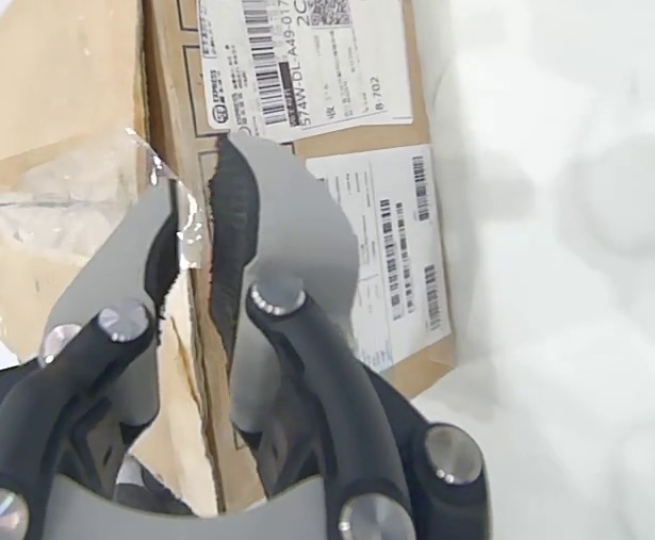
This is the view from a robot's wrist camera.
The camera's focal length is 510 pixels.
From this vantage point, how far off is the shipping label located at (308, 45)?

21.2 centimeters

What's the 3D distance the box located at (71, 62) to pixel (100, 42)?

2.9 centimeters

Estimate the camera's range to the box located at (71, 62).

19.3 centimeters

